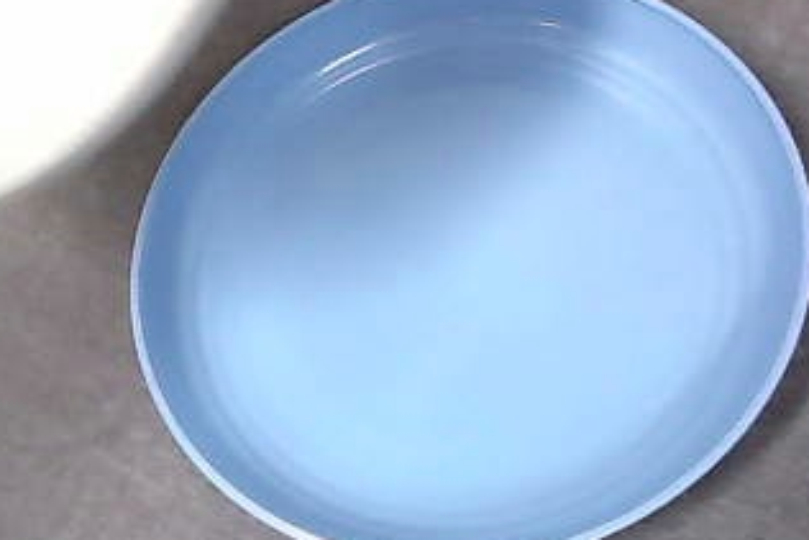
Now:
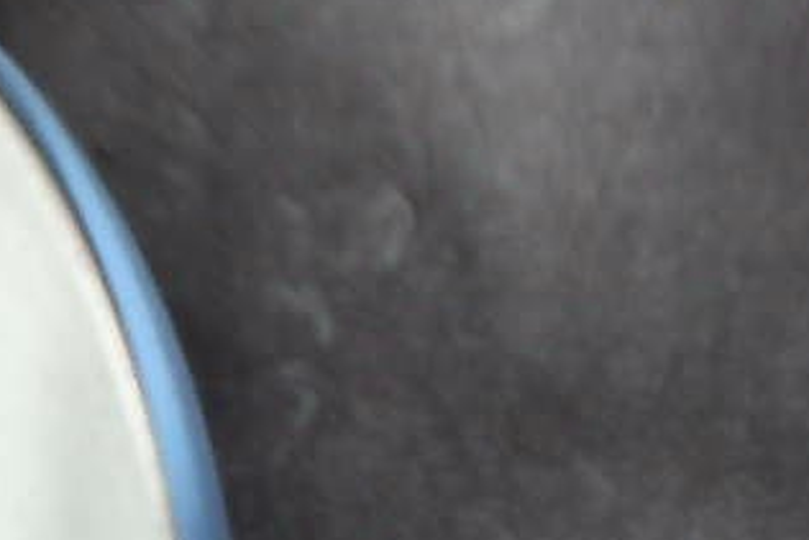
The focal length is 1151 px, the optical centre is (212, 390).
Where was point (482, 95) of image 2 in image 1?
out of view
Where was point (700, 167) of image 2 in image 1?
out of view
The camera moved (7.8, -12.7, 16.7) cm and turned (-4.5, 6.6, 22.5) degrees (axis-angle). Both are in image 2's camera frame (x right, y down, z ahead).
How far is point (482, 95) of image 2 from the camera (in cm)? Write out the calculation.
In image 1: out of view, so can't triangulate
Estimated depth: about 18.5 cm
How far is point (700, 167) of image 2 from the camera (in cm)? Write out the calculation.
In image 1: out of view, so can't triangulate
Estimated depth: about 17.4 cm
